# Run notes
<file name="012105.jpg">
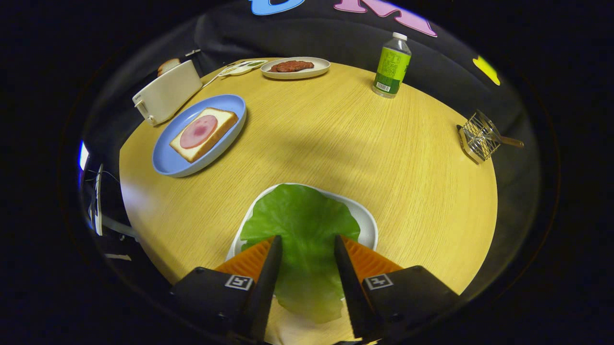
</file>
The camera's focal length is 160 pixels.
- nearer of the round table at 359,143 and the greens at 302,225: the greens
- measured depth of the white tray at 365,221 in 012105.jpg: 15.5 cm
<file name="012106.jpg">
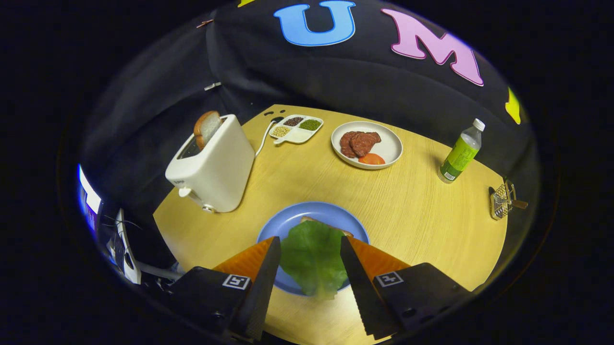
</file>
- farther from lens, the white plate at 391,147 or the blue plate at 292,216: the white plate
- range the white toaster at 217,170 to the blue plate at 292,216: 17.9 cm
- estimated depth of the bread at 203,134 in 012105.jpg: 20.5 cm
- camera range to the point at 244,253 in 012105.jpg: 10.5 cm
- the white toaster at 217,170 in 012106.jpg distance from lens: 26.8 cm
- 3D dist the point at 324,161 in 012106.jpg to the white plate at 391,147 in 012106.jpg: 20.6 cm
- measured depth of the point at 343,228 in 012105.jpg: 14.6 cm
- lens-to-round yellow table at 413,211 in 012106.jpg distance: 28.0 cm
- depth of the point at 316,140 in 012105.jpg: 23.2 cm
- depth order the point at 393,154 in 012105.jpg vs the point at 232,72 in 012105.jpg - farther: the point at 232,72 in 012105.jpg
